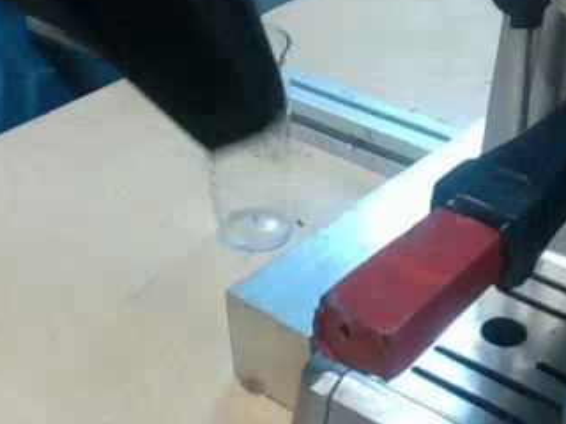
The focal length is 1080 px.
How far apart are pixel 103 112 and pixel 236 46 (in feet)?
1.611

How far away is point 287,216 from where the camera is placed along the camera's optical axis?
1.946 feet

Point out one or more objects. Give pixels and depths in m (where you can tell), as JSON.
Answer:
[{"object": "wooden table", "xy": [0, 317], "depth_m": 0.557}, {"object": "drip tray", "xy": [531, 387], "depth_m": 0.406}, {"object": "clear measuring glass", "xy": [257, 184]}]

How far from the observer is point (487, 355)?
42.2 centimetres

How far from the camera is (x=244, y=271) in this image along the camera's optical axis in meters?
0.578

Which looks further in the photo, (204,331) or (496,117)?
(204,331)

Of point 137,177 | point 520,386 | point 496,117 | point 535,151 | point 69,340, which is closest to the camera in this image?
point 535,151

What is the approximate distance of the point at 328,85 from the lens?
0.696 metres

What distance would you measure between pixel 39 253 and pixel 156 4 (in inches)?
14.58

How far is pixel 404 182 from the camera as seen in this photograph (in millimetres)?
544

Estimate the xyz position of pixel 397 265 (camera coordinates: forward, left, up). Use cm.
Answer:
(24.6, -2.6, -1.2)

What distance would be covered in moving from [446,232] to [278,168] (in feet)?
1.056

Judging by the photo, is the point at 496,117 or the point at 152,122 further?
the point at 152,122

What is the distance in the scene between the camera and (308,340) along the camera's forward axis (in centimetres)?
44.9

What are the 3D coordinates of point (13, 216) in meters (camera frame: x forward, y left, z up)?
(0.636, 0.157, -0.003)

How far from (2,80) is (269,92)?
904mm

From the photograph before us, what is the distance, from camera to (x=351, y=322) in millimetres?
232

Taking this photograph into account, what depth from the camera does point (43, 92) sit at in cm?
115.6
